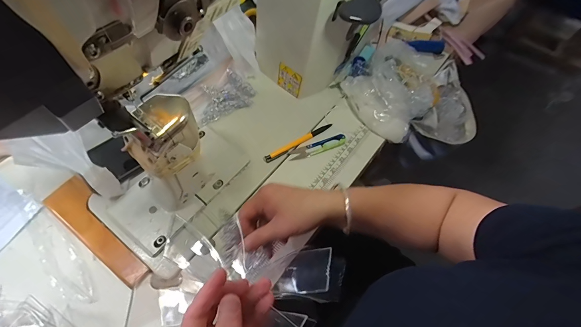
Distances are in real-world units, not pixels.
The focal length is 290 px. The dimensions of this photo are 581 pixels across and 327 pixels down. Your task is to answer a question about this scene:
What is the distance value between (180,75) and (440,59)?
1.795 ft

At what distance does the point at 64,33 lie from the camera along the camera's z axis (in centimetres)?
14.4

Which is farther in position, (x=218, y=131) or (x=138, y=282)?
(x=218, y=131)

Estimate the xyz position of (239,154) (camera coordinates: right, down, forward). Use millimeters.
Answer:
(-85, -16, 486)

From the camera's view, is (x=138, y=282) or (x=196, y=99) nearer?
(x=138, y=282)

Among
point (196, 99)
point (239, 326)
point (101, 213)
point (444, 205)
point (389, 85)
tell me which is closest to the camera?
point (239, 326)

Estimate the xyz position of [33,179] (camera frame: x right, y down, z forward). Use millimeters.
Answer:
(-417, 26, 473)

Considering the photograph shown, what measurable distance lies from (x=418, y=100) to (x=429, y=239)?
0.734 feet

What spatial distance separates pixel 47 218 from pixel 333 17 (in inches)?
20.15

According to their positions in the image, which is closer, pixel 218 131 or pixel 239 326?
pixel 239 326

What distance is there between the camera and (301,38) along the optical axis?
1.447 feet

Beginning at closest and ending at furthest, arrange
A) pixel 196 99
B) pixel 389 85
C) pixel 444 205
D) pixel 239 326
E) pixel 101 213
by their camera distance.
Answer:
1. pixel 239 326
2. pixel 444 205
3. pixel 101 213
4. pixel 389 85
5. pixel 196 99

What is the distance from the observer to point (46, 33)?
137 millimetres

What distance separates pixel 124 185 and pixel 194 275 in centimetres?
17.6

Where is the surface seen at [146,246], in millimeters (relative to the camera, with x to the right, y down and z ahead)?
(-201, 116, 408)

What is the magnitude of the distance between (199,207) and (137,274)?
11.8cm

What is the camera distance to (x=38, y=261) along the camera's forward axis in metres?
0.406

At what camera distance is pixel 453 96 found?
0.597m

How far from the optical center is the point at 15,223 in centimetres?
43.4

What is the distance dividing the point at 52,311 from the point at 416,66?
67.6 centimetres

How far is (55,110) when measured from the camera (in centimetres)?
16.5

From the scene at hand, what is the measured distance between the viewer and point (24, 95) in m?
0.150

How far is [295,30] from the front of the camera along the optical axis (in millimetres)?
433
